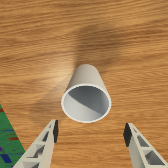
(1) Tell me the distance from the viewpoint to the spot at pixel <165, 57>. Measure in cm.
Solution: About 24.3 cm from the camera.
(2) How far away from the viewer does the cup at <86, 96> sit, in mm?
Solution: It's about 248 mm away.
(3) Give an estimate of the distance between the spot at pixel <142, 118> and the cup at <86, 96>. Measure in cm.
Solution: Straight line: 14.2 cm.
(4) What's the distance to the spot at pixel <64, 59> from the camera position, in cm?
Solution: Roughly 24.6 cm.
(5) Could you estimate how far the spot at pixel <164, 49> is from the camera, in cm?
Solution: It's 23.6 cm away.
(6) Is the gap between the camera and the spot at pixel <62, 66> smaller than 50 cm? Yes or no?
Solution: yes
